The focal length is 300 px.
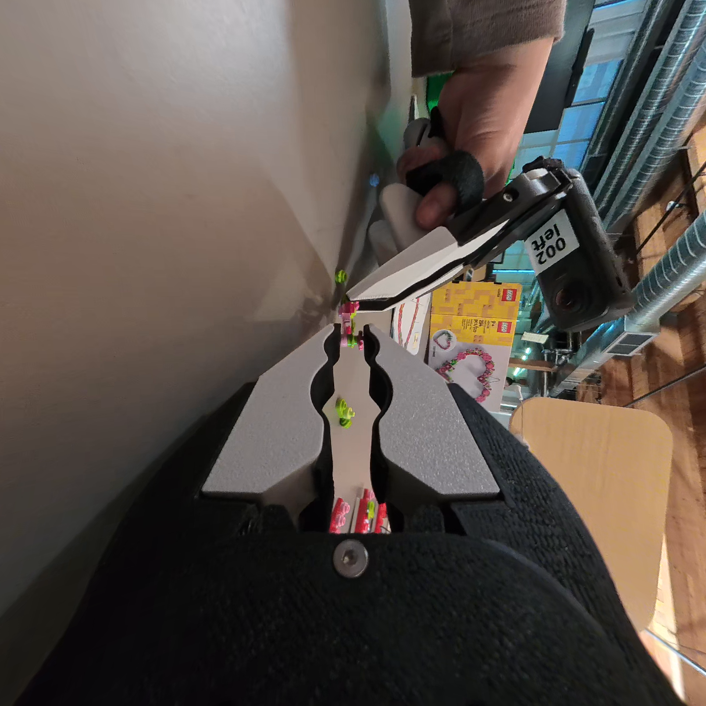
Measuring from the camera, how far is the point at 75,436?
63mm

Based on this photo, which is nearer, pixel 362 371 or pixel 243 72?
pixel 243 72

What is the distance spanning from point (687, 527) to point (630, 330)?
222.7cm

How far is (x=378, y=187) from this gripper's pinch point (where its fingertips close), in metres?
0.128

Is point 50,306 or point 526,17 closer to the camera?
point 50,306

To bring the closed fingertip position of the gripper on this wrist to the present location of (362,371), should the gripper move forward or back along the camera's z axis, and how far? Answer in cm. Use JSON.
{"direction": "forward", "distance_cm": 7.7}

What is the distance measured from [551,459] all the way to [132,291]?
1.846ft

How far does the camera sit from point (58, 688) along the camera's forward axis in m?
0.041

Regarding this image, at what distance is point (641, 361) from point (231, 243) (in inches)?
232.72

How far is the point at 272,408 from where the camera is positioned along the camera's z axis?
86 millimetres

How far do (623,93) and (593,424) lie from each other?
6672mm

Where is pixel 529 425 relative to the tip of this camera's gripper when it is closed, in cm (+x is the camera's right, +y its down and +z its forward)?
(27.7, 12.8, 31.1)

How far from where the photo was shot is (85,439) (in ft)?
0.211

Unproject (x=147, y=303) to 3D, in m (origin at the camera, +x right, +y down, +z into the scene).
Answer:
(-0.051, -0.012, 0.073)

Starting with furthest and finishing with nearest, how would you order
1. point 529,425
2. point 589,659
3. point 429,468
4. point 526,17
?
point 529,425 > point 526,17 > point 429,468 > point 589,659

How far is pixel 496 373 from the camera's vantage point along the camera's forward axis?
541mm

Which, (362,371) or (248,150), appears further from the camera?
(362,371)

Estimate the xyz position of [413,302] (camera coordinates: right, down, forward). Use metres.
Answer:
(0.070, -0.059, 0.345)

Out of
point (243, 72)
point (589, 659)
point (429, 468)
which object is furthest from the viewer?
point (243, 72)

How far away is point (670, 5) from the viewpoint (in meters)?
3.684

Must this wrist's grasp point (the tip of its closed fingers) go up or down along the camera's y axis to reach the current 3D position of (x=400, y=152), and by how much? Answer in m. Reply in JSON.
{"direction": "up", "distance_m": 0.160}

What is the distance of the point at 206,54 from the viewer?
0.080 metres

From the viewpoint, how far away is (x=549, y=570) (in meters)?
0.052

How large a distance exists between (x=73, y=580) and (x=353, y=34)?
0.244 m

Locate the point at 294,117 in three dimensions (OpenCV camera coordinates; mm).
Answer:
(-23, -94, 118)

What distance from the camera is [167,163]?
0.074m

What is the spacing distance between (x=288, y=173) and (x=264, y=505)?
119mm
